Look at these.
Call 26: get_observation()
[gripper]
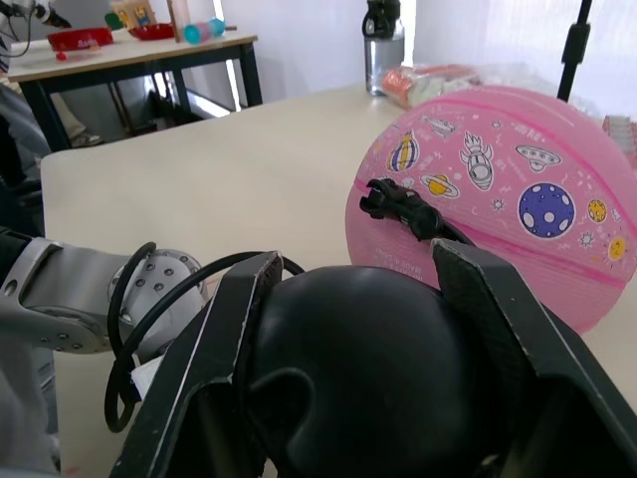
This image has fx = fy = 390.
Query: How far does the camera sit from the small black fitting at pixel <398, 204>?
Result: 183 mm
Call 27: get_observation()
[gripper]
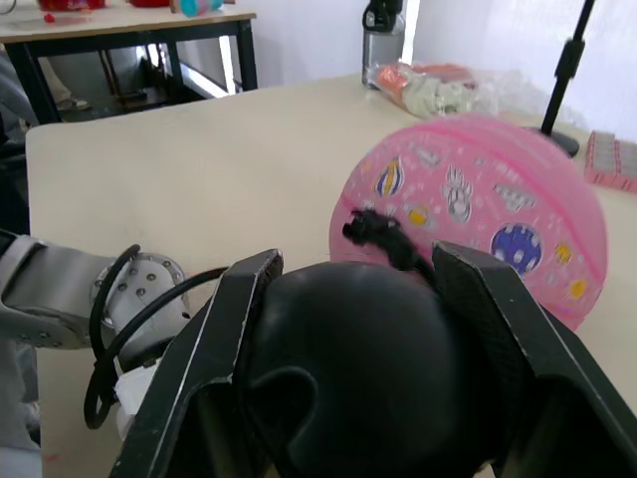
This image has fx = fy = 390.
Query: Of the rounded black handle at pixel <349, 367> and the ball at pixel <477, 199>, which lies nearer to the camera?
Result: the rounded black handle
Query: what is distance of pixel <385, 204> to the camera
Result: 220 mm
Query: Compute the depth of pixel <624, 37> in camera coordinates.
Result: 602 mm
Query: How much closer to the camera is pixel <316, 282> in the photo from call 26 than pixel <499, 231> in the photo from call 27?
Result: 119 mm
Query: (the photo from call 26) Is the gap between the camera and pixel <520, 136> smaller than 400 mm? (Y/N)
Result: Y
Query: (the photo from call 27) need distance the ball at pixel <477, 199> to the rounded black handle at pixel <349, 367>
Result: 162 mm
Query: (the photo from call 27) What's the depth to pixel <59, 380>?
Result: 289 mm
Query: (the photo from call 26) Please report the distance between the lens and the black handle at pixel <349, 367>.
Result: 62 mm
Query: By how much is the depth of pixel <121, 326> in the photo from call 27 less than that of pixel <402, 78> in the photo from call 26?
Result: 502 mm
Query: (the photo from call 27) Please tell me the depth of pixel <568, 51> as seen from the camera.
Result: 532 mm
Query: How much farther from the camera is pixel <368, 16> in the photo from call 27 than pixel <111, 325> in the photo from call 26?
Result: 583 mm
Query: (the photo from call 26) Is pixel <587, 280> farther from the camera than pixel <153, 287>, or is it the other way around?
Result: pixel <153, 287>
